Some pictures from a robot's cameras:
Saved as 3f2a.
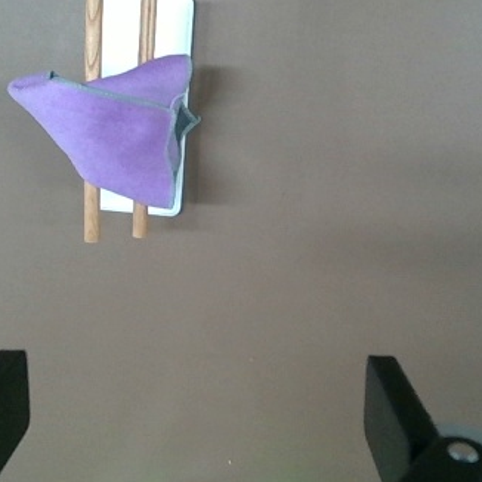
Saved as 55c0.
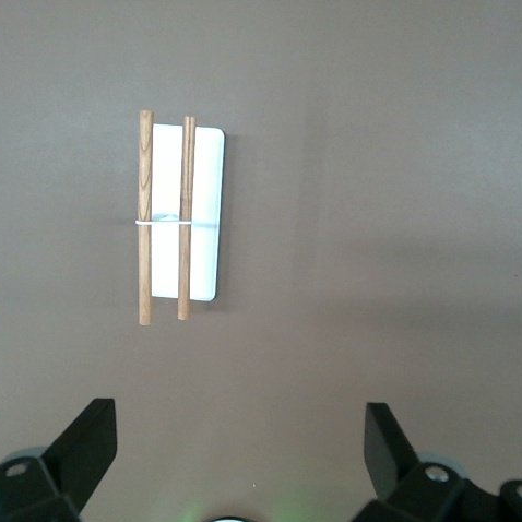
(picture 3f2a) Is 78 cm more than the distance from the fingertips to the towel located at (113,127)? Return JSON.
{"result": true}
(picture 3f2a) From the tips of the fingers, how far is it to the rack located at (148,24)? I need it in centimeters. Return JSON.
{"result_cm": 40.7}
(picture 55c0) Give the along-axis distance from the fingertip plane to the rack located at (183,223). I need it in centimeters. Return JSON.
{"result_cm": 33.6}
